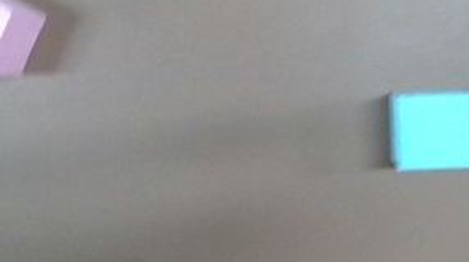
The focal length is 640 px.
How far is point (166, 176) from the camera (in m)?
0.575
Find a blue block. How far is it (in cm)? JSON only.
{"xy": [433, 125], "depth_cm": 49.5}
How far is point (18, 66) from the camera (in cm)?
56.0
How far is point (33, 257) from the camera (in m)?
0.591
